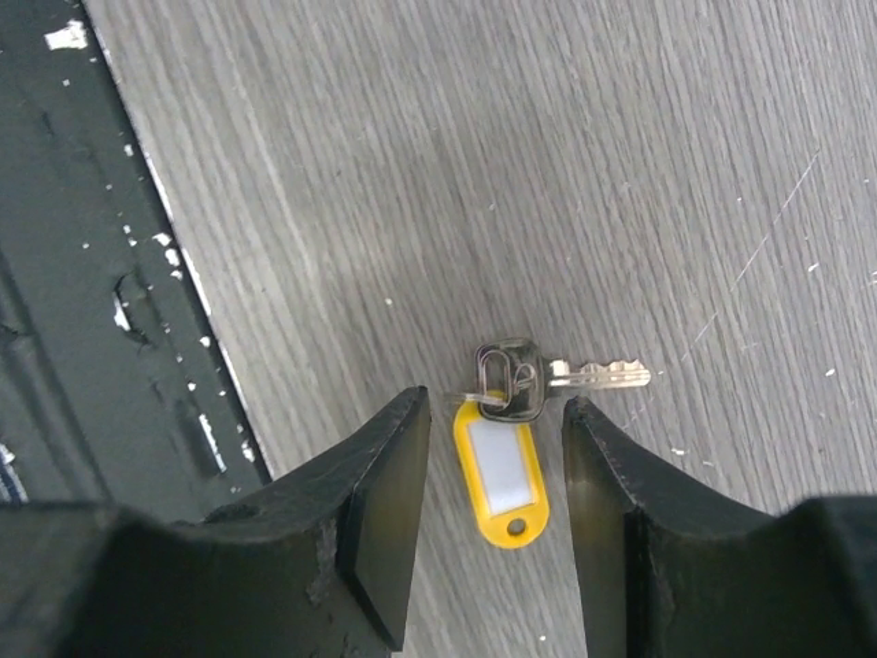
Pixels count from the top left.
**Question:** Not the length, the width: how wide is the yellow-tagged key at pixel column 493, row 444? (Unit: inches) Number only.
**Answer:** 0.9

**Question:** Okay, and how long is the yellow-tagged key at pixel column 493, row 444? (Unit: inches) Number only.
**Answer:** 1.5

**Question:** Find the depth of the yellow-tagged key at pixel column 493, row 444. (Unit: inches) Number only.
**Answer:** 6.8

